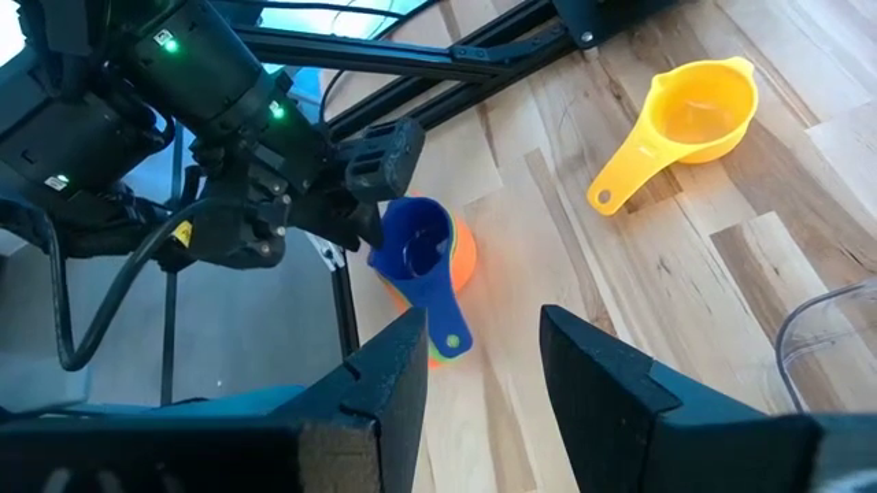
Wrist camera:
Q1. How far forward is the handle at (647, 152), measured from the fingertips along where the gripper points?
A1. 23.1 cm.

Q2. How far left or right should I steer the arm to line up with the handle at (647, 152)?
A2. Right 13.5 cm.

